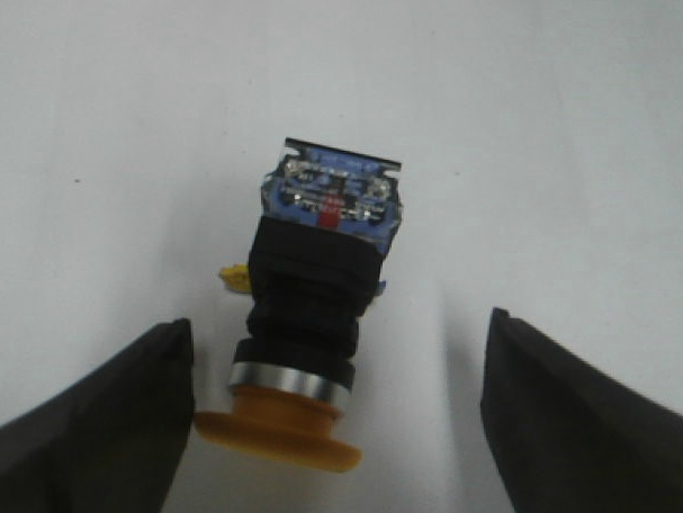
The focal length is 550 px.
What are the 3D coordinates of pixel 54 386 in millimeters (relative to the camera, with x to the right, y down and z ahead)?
(-77, 35, 150)

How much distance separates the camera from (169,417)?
0.358 ft

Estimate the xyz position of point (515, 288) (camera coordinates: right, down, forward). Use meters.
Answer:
(0.052, 0.010, 0.168)

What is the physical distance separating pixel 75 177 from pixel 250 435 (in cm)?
10.1

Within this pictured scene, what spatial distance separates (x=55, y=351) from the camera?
15.3 cm

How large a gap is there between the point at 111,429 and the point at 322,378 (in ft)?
0.165

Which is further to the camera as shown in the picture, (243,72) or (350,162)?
(243,72)

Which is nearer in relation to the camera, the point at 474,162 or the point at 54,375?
the point at 54,375

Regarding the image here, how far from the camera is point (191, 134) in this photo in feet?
0.583

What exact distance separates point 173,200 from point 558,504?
130 mm

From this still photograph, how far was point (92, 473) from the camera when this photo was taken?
0.258 feet

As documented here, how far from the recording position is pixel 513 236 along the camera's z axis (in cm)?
17.3

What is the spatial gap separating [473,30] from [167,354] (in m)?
0.158

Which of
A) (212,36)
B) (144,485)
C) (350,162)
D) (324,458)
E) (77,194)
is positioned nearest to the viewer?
(144,485)

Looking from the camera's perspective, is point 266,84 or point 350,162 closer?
point 350,162

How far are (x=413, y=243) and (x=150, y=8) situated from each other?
126mm

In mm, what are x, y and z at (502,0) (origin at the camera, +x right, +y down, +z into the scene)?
(60, -96, 203)

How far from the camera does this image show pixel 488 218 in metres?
0.175

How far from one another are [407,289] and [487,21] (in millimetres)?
107

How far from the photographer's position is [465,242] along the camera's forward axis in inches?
6.75

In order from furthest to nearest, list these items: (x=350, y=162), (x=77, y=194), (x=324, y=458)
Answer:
1. (x=77, y=194)
2. (x=350, y=162)
3. (x=324, y=458)

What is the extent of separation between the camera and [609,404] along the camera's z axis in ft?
0.262

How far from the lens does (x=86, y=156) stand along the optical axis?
0.173 metres
